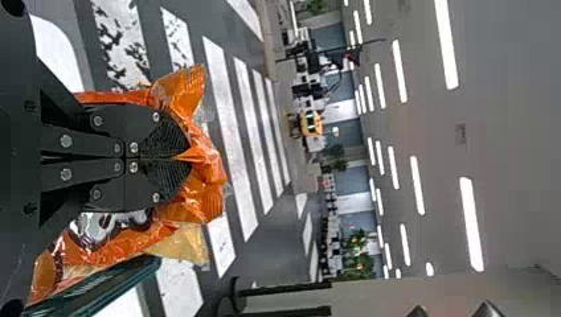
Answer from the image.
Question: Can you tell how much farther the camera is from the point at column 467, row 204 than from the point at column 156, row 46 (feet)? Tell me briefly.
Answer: Just about 5.2 feet.

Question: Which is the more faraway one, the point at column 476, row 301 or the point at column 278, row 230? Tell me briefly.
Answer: Looks like the point at column 278, row 230.

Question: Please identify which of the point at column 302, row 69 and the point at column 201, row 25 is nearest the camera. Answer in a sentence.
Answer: The point at column 201, row 25 is closer to the camera.

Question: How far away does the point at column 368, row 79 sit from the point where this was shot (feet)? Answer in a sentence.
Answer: The camera is 31.5 feet from the point at column 368, row 79.

